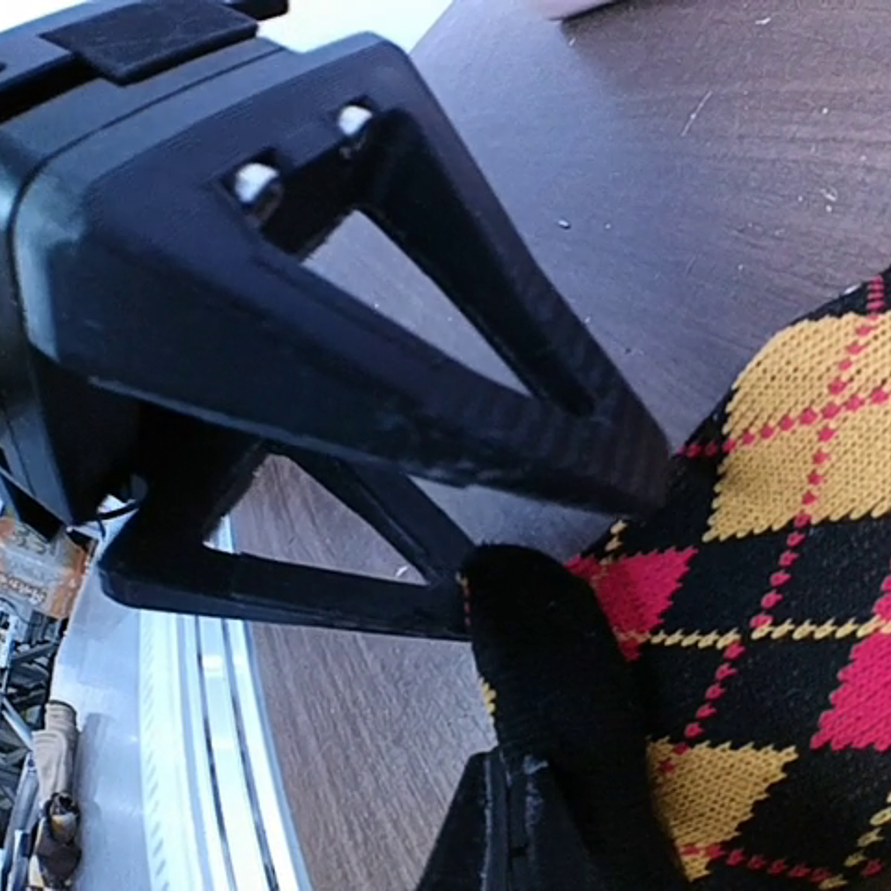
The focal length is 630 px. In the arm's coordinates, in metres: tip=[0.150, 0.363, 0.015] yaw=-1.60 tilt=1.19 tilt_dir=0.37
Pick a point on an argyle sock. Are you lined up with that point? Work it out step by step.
Argyle sock: pixel (847, 607)
Spot straight below the gripper: (581, 781)
Error right in the image ≈ 0.055 m
Error up in the image ≈ 0.017 m
Image right, in the arm's axes = (cos(yaw), sin(yaw)) = (cos(-1.60), sin(-1.60)) = (-0.029, -1.000)
Image up, in the arm's axes = (-sin(yaw), cos(yaw)) = (1.000, -0.029)
Move = error right × image right + error up × image up = 0.055 × (-0.029, -1.000) + 0.017 × (1.000, -0.029) = (0.015, -0.055) m
Target = tip + move = (0.150, 0.363) + (0.015, -0.055) = (0.165, 0.308) m
Distance to move = √(0.015² + (-0.055)²) = 0.057 m
Lined up (within 0.02 m)? 0.057 ≥ 0.02, so no
